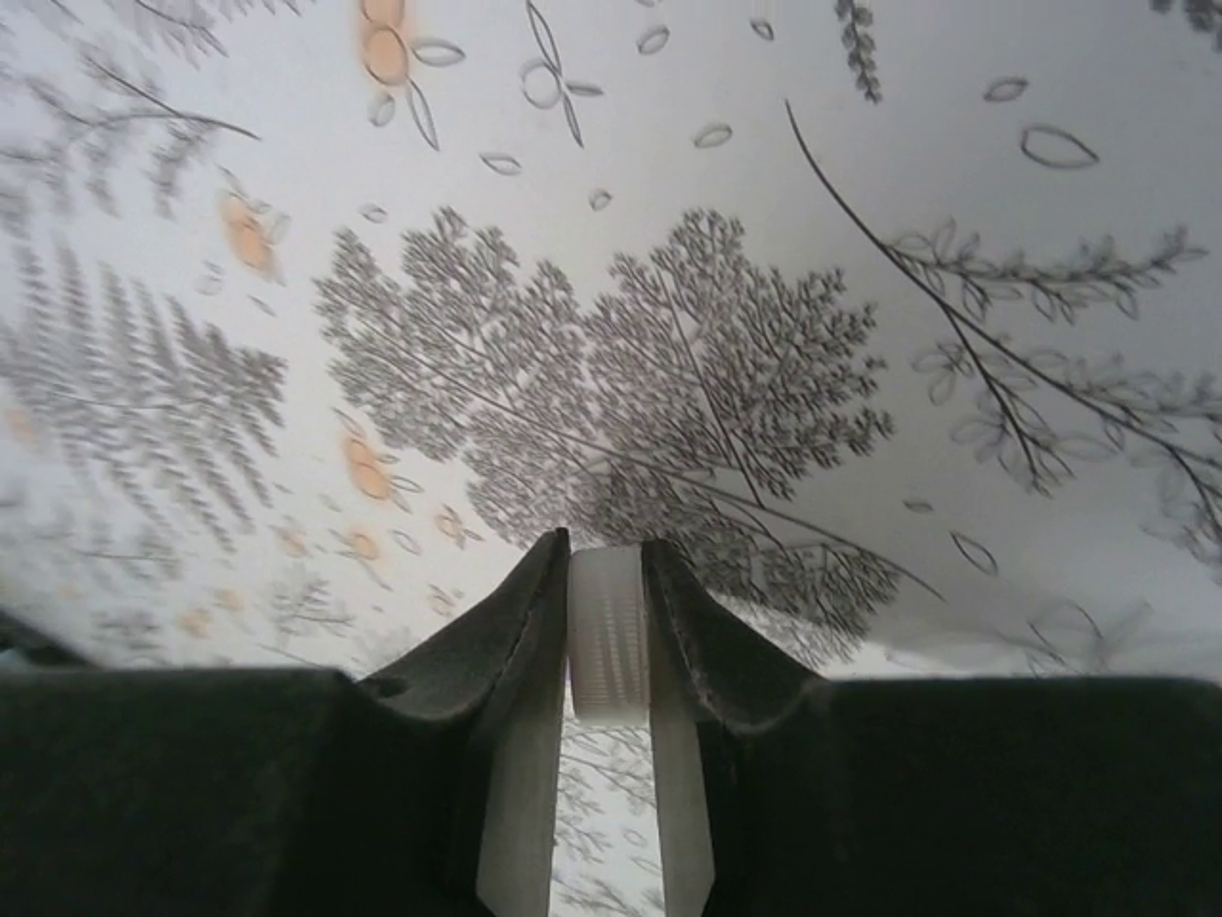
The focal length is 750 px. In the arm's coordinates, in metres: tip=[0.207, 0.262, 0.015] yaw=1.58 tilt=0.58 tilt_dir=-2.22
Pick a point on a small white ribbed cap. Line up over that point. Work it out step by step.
Small white ribbed cap: at (608, 640)
Where the gripper would land: (605, 552)
Error right in the picture ≈ 0.010 m
Error up in the picture ≈ -0.004 m
Picture right, in the arm's axes = (cos(yaw), sin(yaw)) = (cos(1.58), sin(1.58)) = (-0.009, 1.000)
Picture up, in the arm's axes = (-sin(yaw), cos(yaw)) = (-1.000, -0.009)
Move = error right * picture right + error up * picture up = 0.010 * (-0.009, 1.000) + (-0.004) * (-1.000, -0.009) = (0.004, 0.010) m
Target = tip + move = (0.207, 0.262) + (0.004, 0.010) = (0.211, 0.272) m
Length of the move = sqrt(0.004^2 + 0.010^2) = 0.011 m
Lined up already (within 0.02 m)? 0.011 < 0.02, so yes
